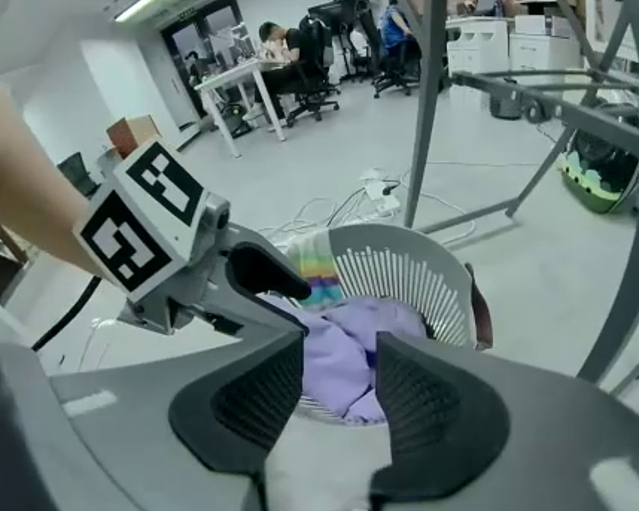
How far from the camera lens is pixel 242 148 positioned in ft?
7.532

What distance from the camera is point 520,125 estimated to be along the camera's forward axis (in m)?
1.015

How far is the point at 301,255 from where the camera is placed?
0.440 meters

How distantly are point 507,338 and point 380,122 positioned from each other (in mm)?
1782

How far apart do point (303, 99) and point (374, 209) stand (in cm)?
214.8

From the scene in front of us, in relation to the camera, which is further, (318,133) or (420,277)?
(318,133)

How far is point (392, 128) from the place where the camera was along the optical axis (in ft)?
4.811

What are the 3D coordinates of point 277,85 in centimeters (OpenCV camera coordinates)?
(-47.1, -175.2, 193.7)

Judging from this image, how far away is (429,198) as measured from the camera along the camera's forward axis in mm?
853

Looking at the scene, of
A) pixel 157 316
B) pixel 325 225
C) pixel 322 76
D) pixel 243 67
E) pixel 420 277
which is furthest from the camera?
pixel 322 76

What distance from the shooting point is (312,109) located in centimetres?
219.2

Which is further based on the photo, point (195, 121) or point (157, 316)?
point (195, 121)

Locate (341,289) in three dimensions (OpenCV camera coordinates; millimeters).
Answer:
(49, 77, 503)

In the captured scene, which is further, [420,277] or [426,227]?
[426,227]

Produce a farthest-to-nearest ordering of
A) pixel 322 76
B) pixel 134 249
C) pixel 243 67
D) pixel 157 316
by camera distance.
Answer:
pixel 322 76 > pixel 243 67 > pixel 157 316 > pixel 134 249

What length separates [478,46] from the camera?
95.2 cm

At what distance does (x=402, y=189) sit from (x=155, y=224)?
100.1 centimetres

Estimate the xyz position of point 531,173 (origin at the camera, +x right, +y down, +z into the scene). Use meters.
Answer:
(0.981, -0.352, 0.738)

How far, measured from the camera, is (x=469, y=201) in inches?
30.20

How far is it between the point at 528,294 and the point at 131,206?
78.4cm

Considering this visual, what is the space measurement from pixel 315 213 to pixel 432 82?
839 mm

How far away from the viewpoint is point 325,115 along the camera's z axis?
225.8 cm

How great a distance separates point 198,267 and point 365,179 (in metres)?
1.075
